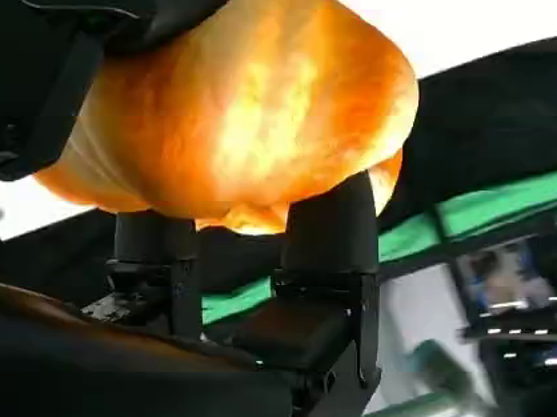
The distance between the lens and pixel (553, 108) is 74.7 centimetres.
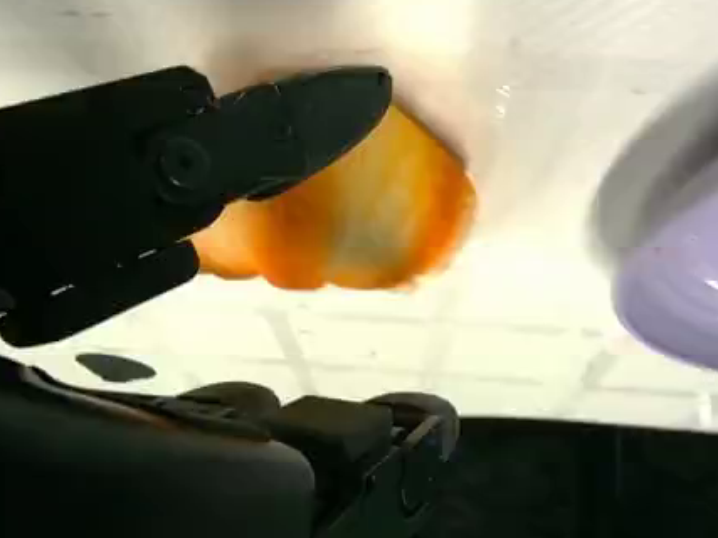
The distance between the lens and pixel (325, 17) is 16.3 centimetres.
